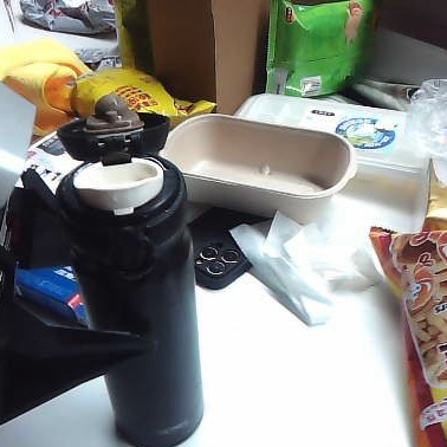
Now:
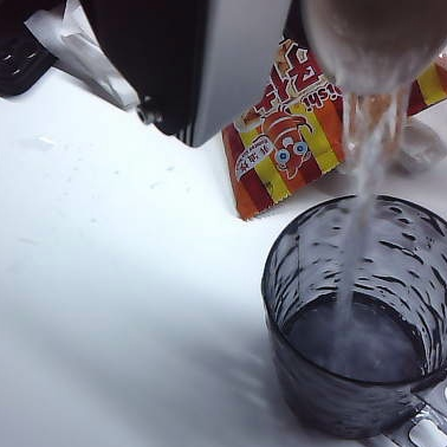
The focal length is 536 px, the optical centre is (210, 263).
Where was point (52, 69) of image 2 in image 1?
[247, 274]
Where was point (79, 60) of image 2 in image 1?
[276, 276]
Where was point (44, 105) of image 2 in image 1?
[238, 305]
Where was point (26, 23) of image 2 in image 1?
[231, 232]
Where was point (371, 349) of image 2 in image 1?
out of view
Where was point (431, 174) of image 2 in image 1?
out of view
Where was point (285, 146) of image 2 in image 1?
out of view
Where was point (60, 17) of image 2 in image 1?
[263, 234]
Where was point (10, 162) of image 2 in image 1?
[205, 350]
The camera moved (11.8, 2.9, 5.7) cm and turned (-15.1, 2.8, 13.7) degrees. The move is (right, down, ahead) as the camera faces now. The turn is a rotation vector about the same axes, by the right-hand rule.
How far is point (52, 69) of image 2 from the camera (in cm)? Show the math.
Same point in image 1: (247, 274)
Lens distortion: small
With the camera's turn undone = (247, 274) rotated by (15.1, -2.8, -13.7) degrees = (206, 125)
Disparity in x = 206 - 52 = 154 px
Pixels from centre = 206 - 210 = -4 px
Depth = (focal length × move right - pixels from centre × move ahead) / disparity = (536 × 11.8 - (-4) × 5.7) / 154 = (6324.8 - (-22.8)) / 154 = 6347.6 / 154 = 41.2 cm
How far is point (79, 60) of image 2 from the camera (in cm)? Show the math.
Same point in image 1: (276, 276)
Lens distortion: small
With the camera's turn undone = (276, 276) rotated by (15.1, -2.8, -13.7) degrees = (235, 120)
Disparity in x = 235 - 79 = 156 px
Pixels from centre = 235 - 210 = 25 px
Depth = (focal length × move right - pixels from centre × move ahead) / disparity = (536 × 11.8 - 25 × 5.7) / 156 = (6324.8 - 142.5) / 156 = 6182.3 / 156 = 39.6 cm
